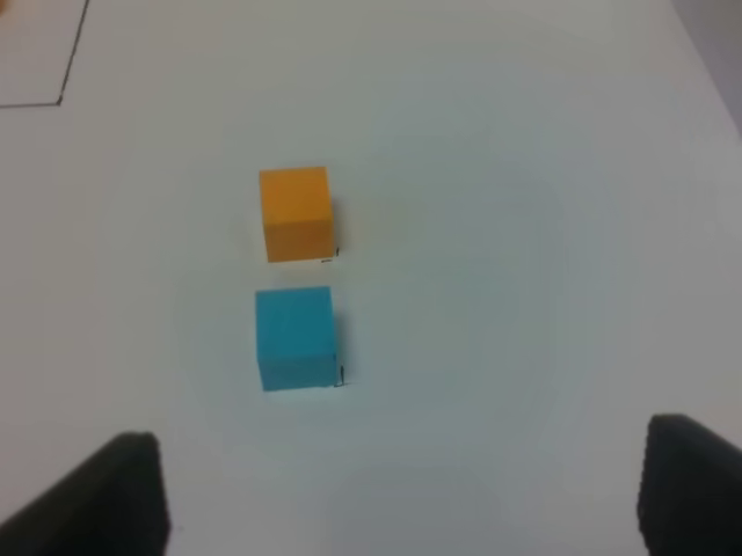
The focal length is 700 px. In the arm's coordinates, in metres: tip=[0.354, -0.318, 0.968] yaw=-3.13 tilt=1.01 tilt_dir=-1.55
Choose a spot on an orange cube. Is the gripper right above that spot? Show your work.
Orange cube: at (296, 213)
Where the gripper would land: below the image
Error right in the image ~ -0.047 m
Error up in the image ~ 0.219 m
Image right, in the arm's axes = (cos(yaw), sin(yaw)) = (cos(-3.13), sin(-3.13)) = (-1.000, -0.012)
Image up, in the arm's axes = (-sin(yaw), cos(yaw)) = (0.012, -1.000)
Move = error right * image right + error up * image up = -0.047 * (-1.000, -0.012) + 0.219 * (0.012, -1.000) = (0.050, -0.218) m
Goal = tip + move = (0.354, -0.318) + (0.050, -0.218) = (0.404, -0.536) m
Distance to move = sqrt(0.050**2 + (-0.218)**2) = 0.224 m
Lined up (within 0.02 m)? 0.224 >= 0.02, so no
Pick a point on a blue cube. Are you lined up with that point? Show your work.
Blue cube: at (298, 336)
Where the gripper would land: below the image
Error right in the image ~ -0.043 m
Error up in the image ~ 0.140 m
Image right, in the arm's axes = (cos(yaw), sin(yaw)) = (cos(-3.13), sin(-3.13)) = (-1.000, -0.012)
Image up, in the arm's axes = (-sin(yaw), cos(yaw)) = (0.012, -1.000)
Move = error right * image right + error up * image up = -0.043 * (-1.000, -0.012) + 0.140 * (0.012, -1.000) = (0.045, -0.139) m
Goal = tip + move = (0.354, -0.318) + (0.045, -0.139) = (0.399, -0.457) m
Distance to move = sqrt(0.045**2 + (-0.139)**2) = 0.146 m
Lined up (within 0.02 m)? 0.146 >= 0.02, so no
